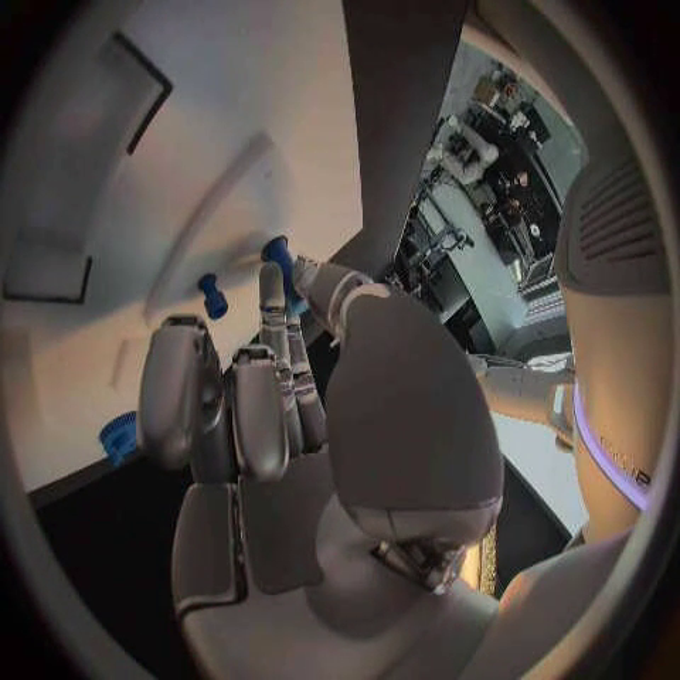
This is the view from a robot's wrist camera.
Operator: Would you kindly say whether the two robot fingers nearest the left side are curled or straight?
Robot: Those two fingers are curled in towards the palm.
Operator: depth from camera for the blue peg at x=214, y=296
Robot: Around 9.7cm.
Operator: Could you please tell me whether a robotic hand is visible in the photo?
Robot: Yes, a robotic hand is visible in the photo.
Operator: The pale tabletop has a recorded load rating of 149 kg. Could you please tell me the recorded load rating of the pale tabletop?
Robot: The recorded load rating of the pale tabletop is 149 kg.
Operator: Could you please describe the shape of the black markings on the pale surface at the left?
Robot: The black markings are L-shaped, like corner brackets.
